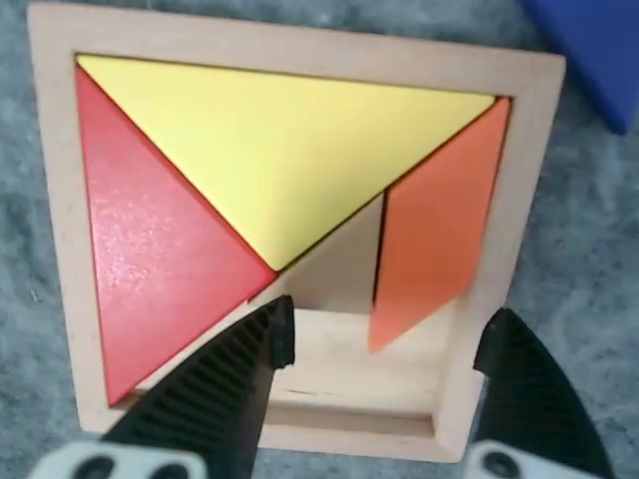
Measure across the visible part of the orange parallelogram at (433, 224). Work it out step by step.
Physical size ≈ 2.8 cm
Edge pixels: (383, 214), (483, 235)
Size in pixels = √((483 − 383)² + (235 − 214)²) = 102 px
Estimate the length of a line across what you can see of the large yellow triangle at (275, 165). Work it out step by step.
Physical size ≈ 5.0 cm
Edge pixels: (266, 263), (285, 75)
Size in pixels = √((285 − 266)² + (263 − 75)²) = 189 px
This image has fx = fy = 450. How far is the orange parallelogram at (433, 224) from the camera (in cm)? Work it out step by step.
Depth = focal length × physical size ÷ size in pixels = 450 × 2.8 ÷ 102 = 12.4 cm
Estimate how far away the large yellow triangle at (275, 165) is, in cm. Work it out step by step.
Depth = focal length × physical size ÷ size in pixels = 450 × 5.0 ÷ 189 = 11.9 cm
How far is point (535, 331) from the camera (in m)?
0.14
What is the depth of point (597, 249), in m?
0.13
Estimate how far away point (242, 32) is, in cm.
10.7
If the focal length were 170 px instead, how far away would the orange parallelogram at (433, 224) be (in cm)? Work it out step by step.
Depth = focal length × physical size ÷ size in pixels = 170 × 2.8 ÷ 102 = 4.7 cm
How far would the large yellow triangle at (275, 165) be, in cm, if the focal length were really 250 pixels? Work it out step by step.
Depth = focal length × physical size ÷ size in pixels = 250 × 5.0 ÷ 189 = 6.6 cm
